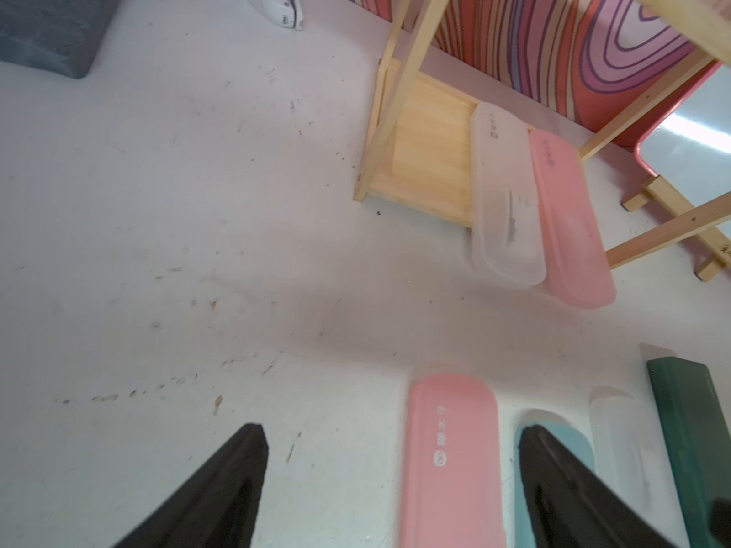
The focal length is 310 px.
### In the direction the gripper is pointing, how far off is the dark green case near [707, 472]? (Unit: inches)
roughly 4.8 in

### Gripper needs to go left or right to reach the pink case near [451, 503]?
right

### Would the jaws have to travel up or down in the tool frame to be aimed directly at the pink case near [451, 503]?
down

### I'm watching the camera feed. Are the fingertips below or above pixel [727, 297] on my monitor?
below

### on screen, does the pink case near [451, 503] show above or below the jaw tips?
below

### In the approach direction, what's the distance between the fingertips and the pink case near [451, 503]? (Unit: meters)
roughly 0.067 m

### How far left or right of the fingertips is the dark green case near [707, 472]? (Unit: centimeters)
right: 30.8 cm

